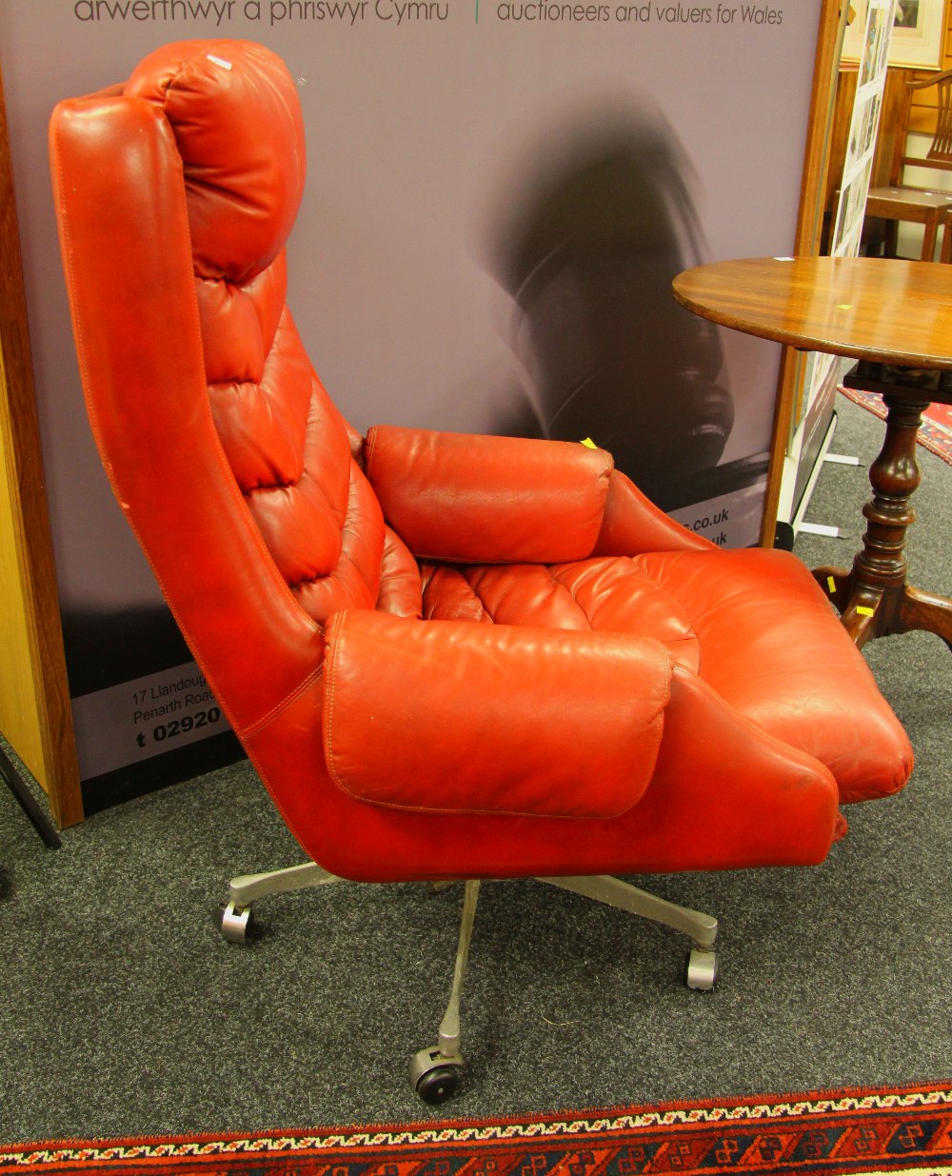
length of the padded armrest seen at (490, 716) (centimeters) ... 35
the chair backrest seen at (215, 365) vs the seat cushion seen at (712, 641) farther ... seat cushion
